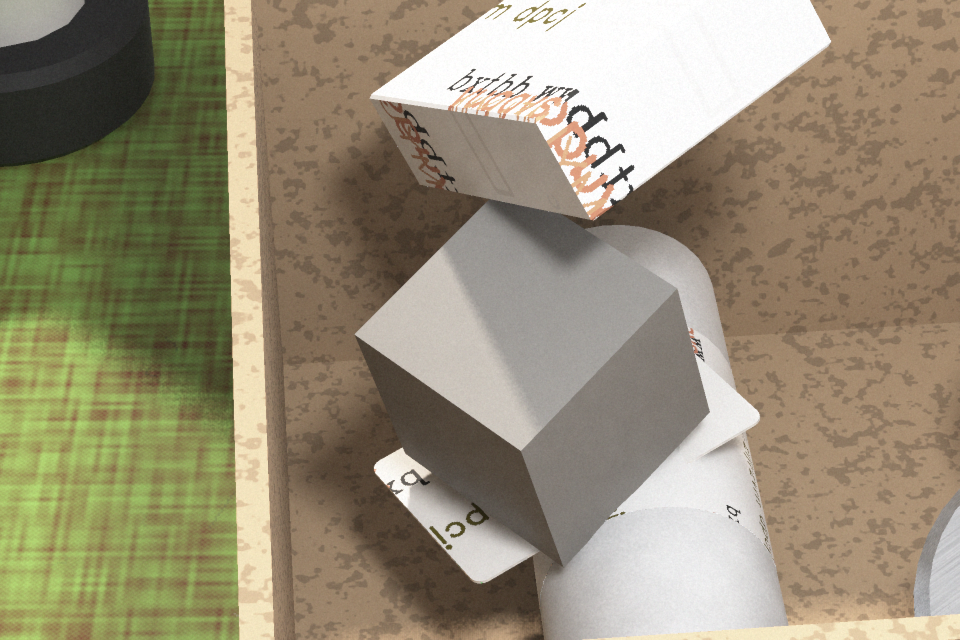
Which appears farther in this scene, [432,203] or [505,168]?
[432,203]

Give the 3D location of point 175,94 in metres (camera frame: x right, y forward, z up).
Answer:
(-0.100, 0.997, 0.074)

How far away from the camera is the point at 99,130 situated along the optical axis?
969 mm

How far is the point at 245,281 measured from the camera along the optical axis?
642 millimetres

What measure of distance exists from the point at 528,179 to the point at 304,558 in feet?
0.53

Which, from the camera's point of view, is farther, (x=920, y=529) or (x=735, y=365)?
(x=735, y=365)

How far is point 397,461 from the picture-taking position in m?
0.78

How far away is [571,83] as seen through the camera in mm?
686

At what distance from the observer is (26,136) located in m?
0.96

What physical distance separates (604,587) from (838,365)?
0.571ft

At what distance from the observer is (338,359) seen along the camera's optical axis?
883 millimetres

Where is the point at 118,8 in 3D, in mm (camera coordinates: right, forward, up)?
(-116, 973, 100)

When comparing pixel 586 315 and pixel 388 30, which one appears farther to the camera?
pixel 388 30

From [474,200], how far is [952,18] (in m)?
0.14

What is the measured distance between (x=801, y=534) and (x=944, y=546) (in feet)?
0.35

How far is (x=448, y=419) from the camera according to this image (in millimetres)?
720

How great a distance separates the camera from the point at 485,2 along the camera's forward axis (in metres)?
0.81

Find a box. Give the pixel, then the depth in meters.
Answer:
(587, 93), 0.681 meters
